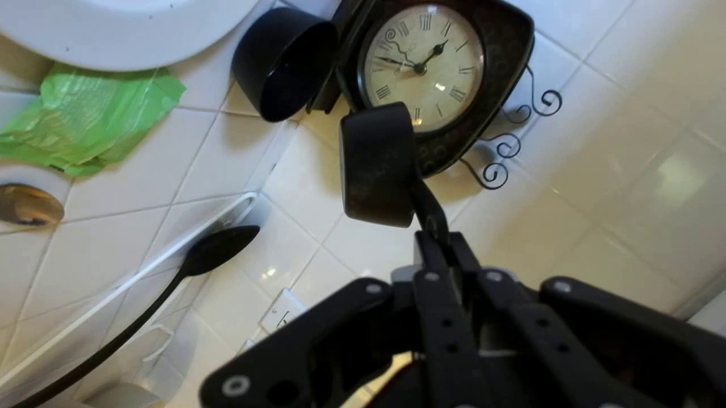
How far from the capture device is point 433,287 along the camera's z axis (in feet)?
0.395

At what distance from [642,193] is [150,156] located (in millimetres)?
458

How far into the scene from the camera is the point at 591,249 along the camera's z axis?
430mm

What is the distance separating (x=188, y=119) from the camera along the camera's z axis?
0.366 m

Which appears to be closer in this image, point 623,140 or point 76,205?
point 76,205

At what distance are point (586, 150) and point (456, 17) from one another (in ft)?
0.606

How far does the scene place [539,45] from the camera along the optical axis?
416 mm

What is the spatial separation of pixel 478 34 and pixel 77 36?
32.4 centimetres

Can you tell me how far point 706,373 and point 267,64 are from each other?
1.050 ft

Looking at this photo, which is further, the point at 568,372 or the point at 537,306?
the point at 537,306

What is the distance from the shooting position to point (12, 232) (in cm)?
29.6

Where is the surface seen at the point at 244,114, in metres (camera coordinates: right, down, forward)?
(-0.125, -0.095, 0.427)

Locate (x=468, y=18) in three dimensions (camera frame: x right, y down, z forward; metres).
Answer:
(0.098, -0.181, 0.400)

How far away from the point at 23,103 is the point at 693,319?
55.8cm

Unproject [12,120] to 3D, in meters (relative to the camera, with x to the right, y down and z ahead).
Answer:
(-0.197, -0.048, 0.232)

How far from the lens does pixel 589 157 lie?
41.6cm

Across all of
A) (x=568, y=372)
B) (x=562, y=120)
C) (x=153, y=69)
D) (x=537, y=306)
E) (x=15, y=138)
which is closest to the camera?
(x=568, y=372)

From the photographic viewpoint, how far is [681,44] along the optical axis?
376 millimetres

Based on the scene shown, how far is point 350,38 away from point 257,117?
12.8 centimetres

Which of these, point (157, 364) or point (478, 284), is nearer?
point (478, 284)

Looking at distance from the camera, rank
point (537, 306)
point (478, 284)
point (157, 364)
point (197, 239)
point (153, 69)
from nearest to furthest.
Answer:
point (537, 306) → point (478, 284) → point (153, 69) → point (197, 239) → point (157, 364)

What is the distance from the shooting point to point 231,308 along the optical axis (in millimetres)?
613

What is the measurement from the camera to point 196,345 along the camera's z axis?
0.650 meters
